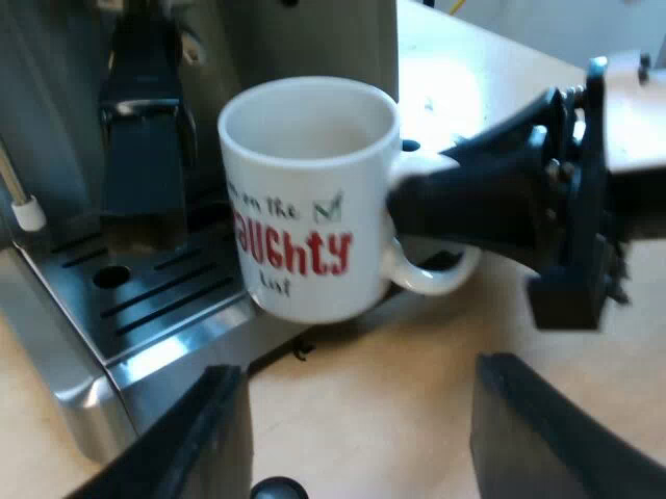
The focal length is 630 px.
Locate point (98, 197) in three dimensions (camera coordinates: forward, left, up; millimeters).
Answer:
(357, 137, 39)

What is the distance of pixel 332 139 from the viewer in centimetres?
31.9

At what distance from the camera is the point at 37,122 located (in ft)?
1.02

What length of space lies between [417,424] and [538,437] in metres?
0.26

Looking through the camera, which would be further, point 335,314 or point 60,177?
point 60,177

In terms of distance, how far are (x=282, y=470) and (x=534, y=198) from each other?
0.18 m

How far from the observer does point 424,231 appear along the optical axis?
27.9 cm

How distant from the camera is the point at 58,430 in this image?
0.33 metres

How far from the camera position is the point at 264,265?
293 millimetres

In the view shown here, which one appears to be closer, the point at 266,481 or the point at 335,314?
the point at 266,481

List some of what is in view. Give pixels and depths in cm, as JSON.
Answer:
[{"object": "pale wooden tabletop", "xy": [395, 404], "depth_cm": 34.7}, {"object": "brushed-steel espresso machine", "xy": [312, 42], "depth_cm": 41.3}, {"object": "mug", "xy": [307, 198], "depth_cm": 25.7}]

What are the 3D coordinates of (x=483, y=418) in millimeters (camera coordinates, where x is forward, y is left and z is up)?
(111, -25, -27)

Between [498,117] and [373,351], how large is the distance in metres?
0.32

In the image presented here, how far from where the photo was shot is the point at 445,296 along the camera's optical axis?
1.354 ft

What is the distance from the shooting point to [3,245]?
13.74 inches

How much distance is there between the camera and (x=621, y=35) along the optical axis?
1.34 meters

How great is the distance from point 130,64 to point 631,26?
1.37m

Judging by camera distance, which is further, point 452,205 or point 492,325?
point 492,325
